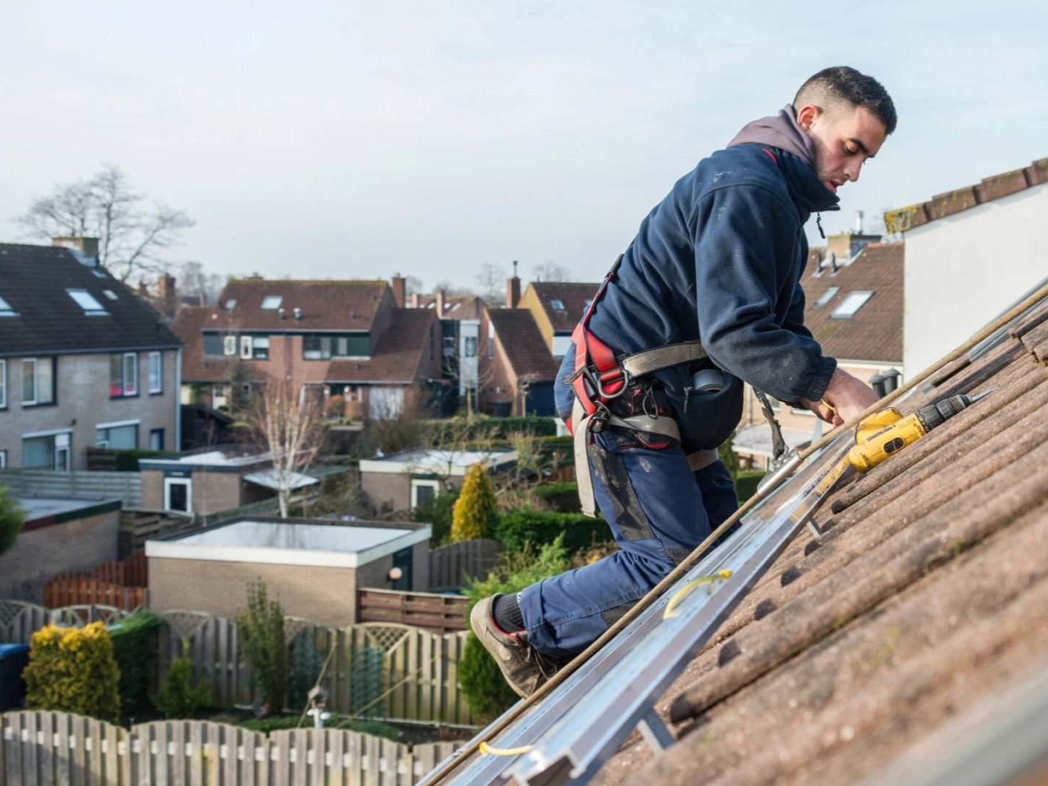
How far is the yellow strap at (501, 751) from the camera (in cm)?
220.7
